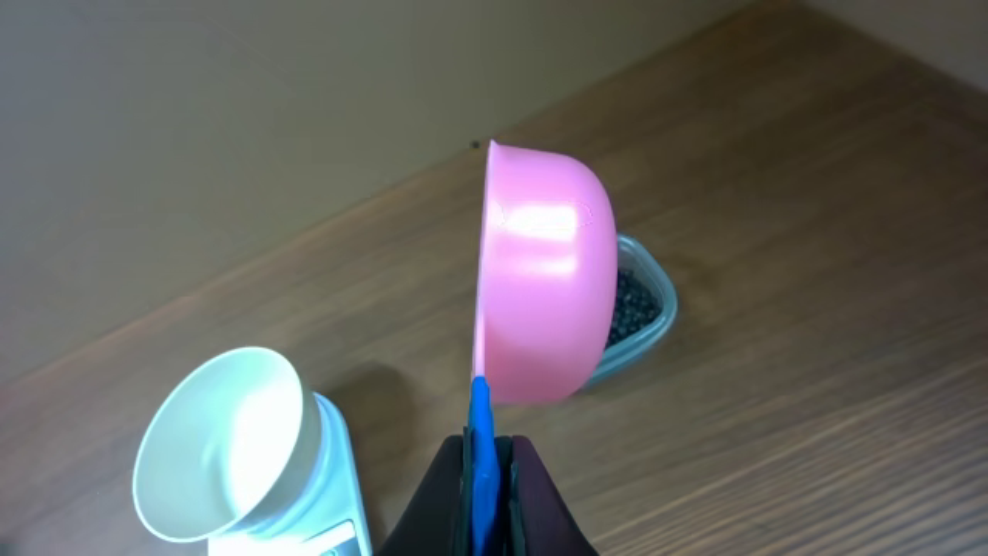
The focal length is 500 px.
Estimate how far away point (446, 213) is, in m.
0.647
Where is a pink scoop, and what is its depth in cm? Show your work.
Position in the image: (547, 284)
Endpoints: (479, 271), (614, 281)
Size in the image = √((614 − 479)² + (281 − 271)²) = 135 px
True size ≈ 3.1 cm
Distance from the camera = focal length × true size / size in the image = 500 × 3.1 / 135 = 11.5 cm
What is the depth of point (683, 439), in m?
0.415
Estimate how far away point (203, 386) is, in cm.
48.2
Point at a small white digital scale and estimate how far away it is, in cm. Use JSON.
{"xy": [320, 527], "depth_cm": 44.1}
